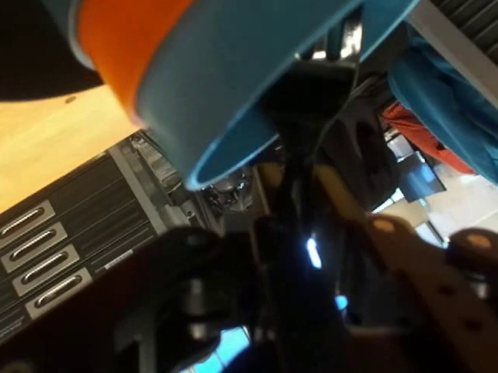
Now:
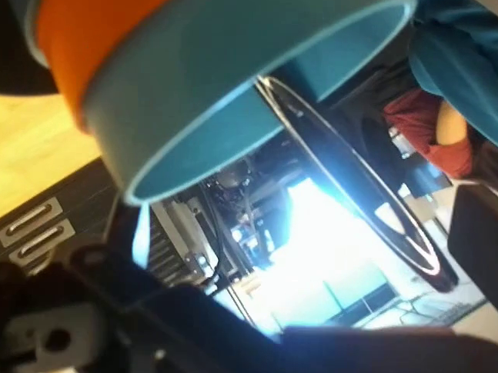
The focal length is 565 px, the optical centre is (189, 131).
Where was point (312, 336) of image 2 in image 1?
on the gripper
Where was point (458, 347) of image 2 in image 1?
on the gripper
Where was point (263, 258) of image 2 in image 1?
hidden
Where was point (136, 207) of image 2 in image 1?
moved
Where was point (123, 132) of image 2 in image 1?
moved
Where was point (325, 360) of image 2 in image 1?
on the gripper
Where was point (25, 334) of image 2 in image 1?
on the gripper
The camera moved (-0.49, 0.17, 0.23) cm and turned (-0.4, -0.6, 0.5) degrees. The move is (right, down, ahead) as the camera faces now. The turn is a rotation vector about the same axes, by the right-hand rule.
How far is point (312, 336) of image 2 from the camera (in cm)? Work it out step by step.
Match in image 1: it moves with the camera, so can't triangulate
Depth by eye ≈ 8.7 cm
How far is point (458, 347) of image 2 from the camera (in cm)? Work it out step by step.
Match in image 1: it moves with the camera, so can't triangulate
Depth by eye ≈ 9.0 cm
